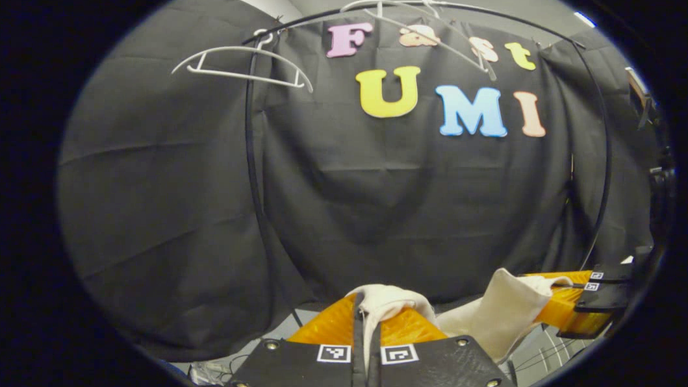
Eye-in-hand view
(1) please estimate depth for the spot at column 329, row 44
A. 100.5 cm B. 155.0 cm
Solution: A. 100.5 cm
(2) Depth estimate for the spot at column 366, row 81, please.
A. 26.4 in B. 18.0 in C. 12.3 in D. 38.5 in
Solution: D. 38.5 in
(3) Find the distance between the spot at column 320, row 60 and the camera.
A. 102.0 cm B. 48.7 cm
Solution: A. 102.0 cm
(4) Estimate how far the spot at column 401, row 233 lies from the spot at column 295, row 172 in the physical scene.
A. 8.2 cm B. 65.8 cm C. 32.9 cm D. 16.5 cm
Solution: B. 65.8 cm
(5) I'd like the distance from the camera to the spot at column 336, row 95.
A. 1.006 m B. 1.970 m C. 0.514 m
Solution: A. 1.006 m
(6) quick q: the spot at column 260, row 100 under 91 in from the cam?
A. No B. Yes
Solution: B. Yes
